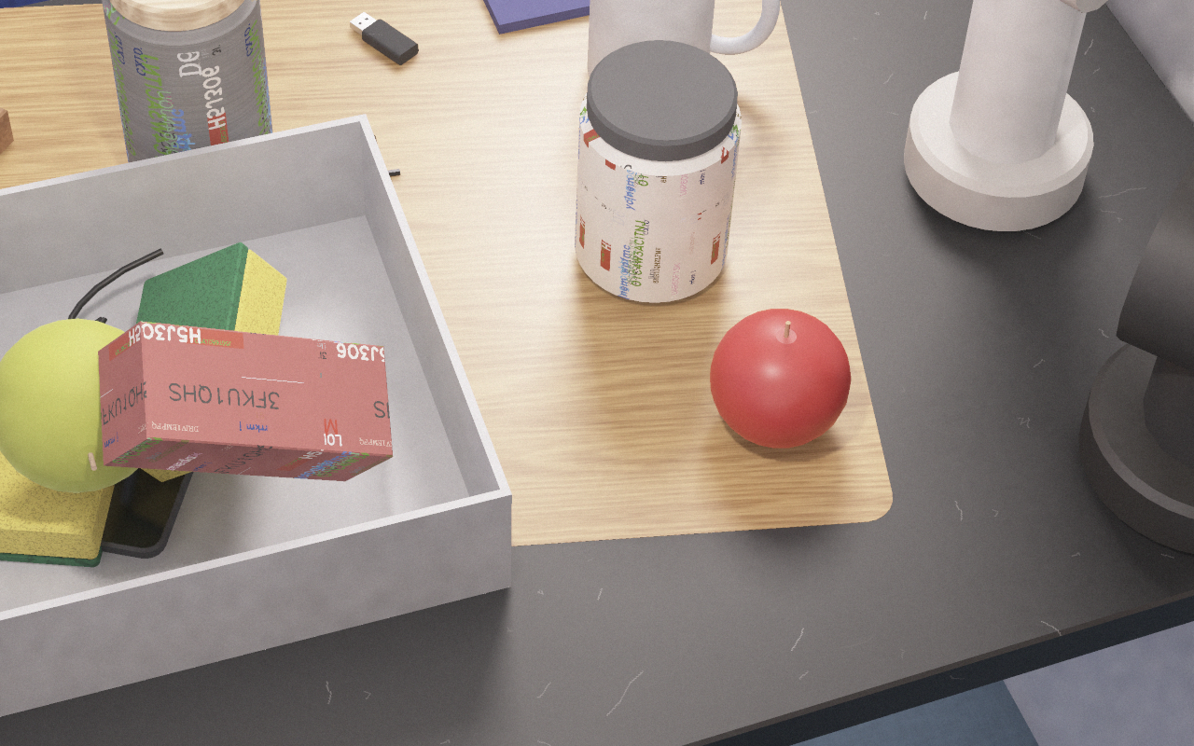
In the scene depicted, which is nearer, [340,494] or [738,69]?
[340,494]

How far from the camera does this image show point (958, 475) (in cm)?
124.6

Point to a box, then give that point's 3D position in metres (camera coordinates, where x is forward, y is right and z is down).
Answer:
(242, 403), at (1.101, -0.159, 0.014)

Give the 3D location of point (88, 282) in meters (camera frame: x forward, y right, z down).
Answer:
(1.305, -0.270, -0.048)

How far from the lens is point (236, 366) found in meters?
1.10

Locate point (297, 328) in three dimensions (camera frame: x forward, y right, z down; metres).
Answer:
(1.289, -0.157, -0.023)

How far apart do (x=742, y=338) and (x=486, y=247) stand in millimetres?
182

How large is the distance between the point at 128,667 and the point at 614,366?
0.30 meters

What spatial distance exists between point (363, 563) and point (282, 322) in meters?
0.20

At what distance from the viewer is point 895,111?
141.2cm

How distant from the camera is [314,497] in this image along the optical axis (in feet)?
4.00

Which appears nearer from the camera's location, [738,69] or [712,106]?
[712,106]

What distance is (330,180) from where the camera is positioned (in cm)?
131.3

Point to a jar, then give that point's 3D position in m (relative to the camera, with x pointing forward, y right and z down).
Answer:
[657,171], at (1.230, 0.030, -0.101)

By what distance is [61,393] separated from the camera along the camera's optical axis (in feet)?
3.65

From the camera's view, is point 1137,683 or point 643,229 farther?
point 1137,683

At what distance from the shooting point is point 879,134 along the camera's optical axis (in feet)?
4.59

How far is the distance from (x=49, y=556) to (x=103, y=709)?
0.286 ft

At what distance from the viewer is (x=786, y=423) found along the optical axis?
1.21 metres
